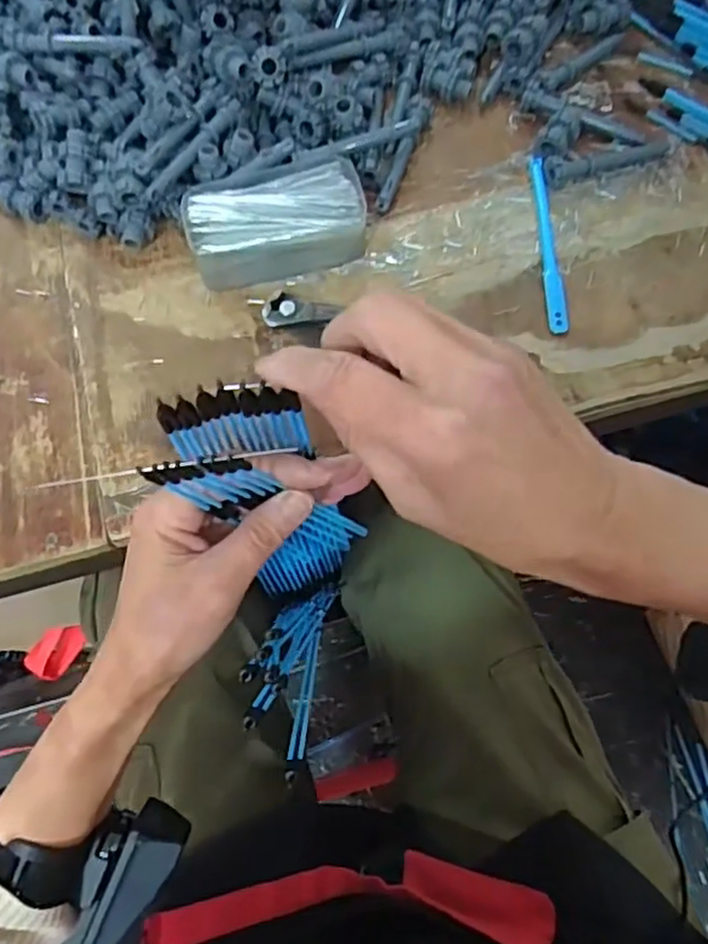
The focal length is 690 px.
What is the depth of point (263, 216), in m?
0.45
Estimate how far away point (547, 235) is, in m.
0.48
